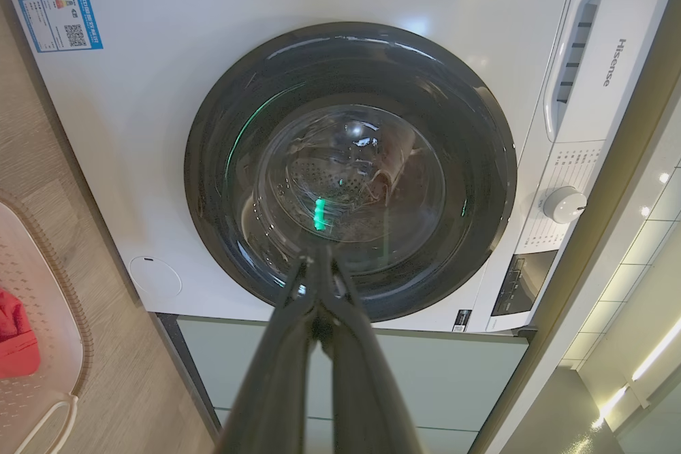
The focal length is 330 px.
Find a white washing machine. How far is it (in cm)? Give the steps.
Pixel: (372, 116)
Edge pixels: (75, 155), (603, 155)
Apparent size = 603 - 75 = 528 px
Actual size: about 78.1 cm
Depth = focal length * actual size / apparent size = 330 * 78.1 / 528 = 48.8 cm
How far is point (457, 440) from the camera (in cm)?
92.2
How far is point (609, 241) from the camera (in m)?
0.47
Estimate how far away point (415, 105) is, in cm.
41.4
